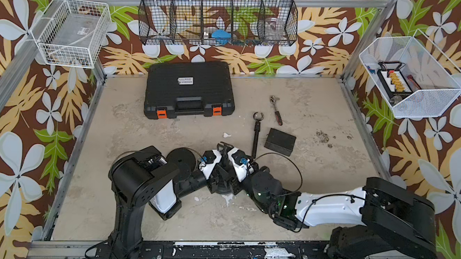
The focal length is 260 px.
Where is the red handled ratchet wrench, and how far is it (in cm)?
(272, 98), 112.0 cm
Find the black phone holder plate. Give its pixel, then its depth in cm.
(281, 142), 96.0 cm
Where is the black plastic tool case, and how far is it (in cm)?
(172, 89), 108.7 cm
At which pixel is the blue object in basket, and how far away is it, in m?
(222, 37), 0.965 m
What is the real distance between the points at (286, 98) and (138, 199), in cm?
83.6
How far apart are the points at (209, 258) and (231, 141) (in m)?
0.411
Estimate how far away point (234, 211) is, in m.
0.846
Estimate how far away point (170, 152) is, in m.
0.963
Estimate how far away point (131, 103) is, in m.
1.130
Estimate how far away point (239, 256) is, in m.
0.767
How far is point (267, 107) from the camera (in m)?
1.121
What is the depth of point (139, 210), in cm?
57.5
